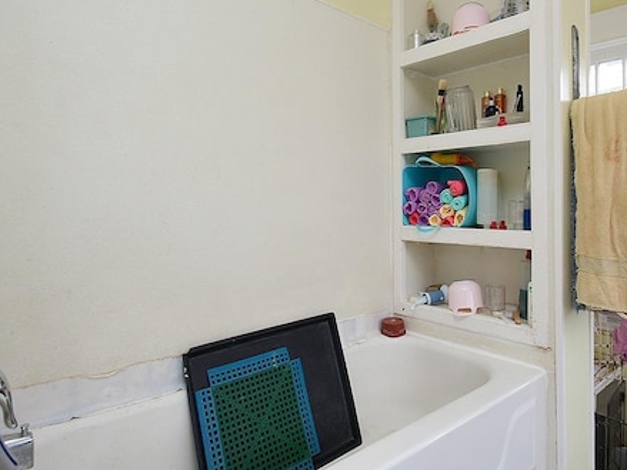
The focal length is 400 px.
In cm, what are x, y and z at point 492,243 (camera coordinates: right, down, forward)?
(59, 3, 128)

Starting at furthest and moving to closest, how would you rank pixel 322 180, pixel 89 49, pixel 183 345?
pixel 322 180 > pixel 183 345 > pixel 89 49

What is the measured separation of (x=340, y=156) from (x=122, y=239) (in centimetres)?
74

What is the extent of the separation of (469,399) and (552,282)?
1.45 feet

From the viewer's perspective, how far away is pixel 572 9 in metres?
1.14

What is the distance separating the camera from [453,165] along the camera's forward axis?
141 centimetres

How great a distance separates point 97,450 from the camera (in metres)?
1.00

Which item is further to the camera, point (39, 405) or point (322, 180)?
point (322, 180)

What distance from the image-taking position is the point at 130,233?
105cm

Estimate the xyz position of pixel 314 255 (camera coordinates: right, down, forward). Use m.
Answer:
(0.01, 0.06, 1.39)

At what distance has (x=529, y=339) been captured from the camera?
1197 mm

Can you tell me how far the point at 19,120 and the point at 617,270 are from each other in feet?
4.95

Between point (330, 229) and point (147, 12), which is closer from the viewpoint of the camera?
point (147, 12)

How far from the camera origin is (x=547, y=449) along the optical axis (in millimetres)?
1185

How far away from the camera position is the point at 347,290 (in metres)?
1.48

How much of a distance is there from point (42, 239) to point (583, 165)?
140 centimetres

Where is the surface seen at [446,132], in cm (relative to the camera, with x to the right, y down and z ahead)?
(52, -40, 148)

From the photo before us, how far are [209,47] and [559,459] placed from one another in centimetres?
155

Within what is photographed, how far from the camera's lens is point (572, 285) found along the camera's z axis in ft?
3.86

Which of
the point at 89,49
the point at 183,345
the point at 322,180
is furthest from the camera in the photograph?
the point at 322,180

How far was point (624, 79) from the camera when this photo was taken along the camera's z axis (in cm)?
207

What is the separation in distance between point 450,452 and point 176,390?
0.70 metres
